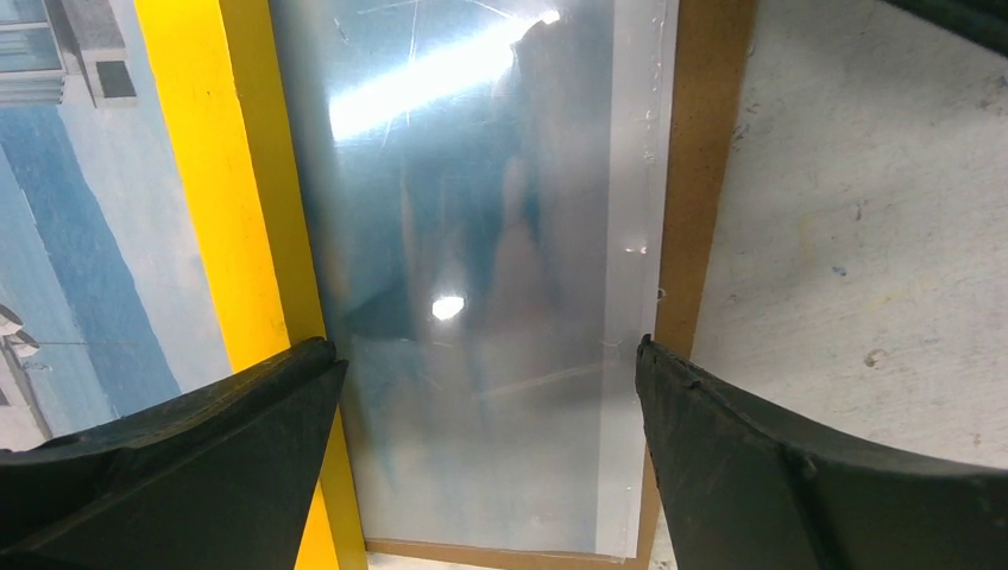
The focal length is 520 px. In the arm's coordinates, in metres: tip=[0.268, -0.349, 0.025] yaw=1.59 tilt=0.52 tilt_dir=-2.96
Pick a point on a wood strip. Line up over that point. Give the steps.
Wood strip: at (208, 36)
Spot straight below the gripper: (486, 337)
Error right in the picture ≈ -0.059 m
Error up in the picture ≈ 0.082 m
Picture right, in the arm's axes = (cos(yaw), sin(yaw)) = (cos(1.59), sin(1.59)) = (-0.019, 1.000)
Picture up, in the arm's axes = (-sin(yaw), cos(yaw)) = (-1.000, -0.019)
Move = error right × picture right + error up × picture up = -0.059 × (-0.019, 1.000) + 0.082 × (-1.000, -0.019) = (-0.081, -0.061) m
New position = tip + move = (0.268, -0.349) + (-0.081, -0.061) = (0.187, -0.410) m
Distance to move = √((-0.081)² + (-0.061)²) = 0.101 m
Lined up to begin with (within 0.02 m)? 0.101 ≥ 0.02, so no
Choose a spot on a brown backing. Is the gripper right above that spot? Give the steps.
Brown backing: at (705, 26)
Spot straight below the gripper: (486, 337)
Error right in the picture ≈ 0.052 m
Error up in the picture ≈ 0.085 m
Picture right, in the arm's axes = (cos(yaw), sin(yaw)) = (cos(1.59), sin(1.59)) = (-0.019, 1.000)
Picture up, in the arm's axes = (-sin(yaw), cos(yaw)) = (-1.000, -0.019)
Move = error right × picture right + error up × picture up = 0.052 × (-0.019, 1.000) + 0.085 × (-1.000, -0.019) = (-0.086, 0.050) m
New position = tip + move = (0.268, -0.349) + (-0.086, 0.050) = (0.182, -0.299) m
Distance to move = √((-0.086)² + 0.050²) = 0.099 m
Lined up (within 0.02 m)? 0.099 ≥ 0.02, so no
